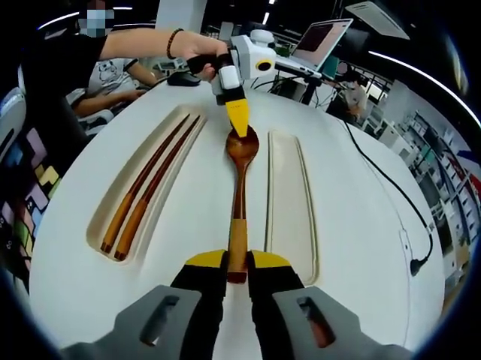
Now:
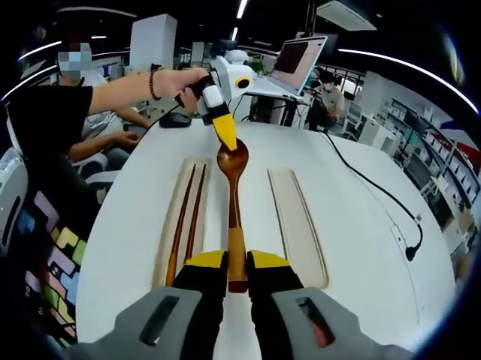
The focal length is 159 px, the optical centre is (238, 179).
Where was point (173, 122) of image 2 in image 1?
[180, 80]
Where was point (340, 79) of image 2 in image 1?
[367, 81]
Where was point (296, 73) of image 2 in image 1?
[317, 51]
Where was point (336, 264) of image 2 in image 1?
[332, 260]
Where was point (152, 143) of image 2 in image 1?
[154, 98]
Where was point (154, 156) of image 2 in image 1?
[151, 108]
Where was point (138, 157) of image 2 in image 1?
[136, 109]
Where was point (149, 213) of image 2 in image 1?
[124, 156]
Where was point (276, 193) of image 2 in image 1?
[274, 159]
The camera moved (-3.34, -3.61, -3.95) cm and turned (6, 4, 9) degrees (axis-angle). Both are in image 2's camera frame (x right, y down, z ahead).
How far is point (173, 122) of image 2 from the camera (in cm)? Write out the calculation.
Same point in image 1: (180, 80)
Lens distortion: too large to triangulate
Depth by eye ≈ 39.2 cm
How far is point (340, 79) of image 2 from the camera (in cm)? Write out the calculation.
Same point in image 1: (367, 81)
Lens distortion: too large to triangulate
Depth by eye ≈ 336.2 cm
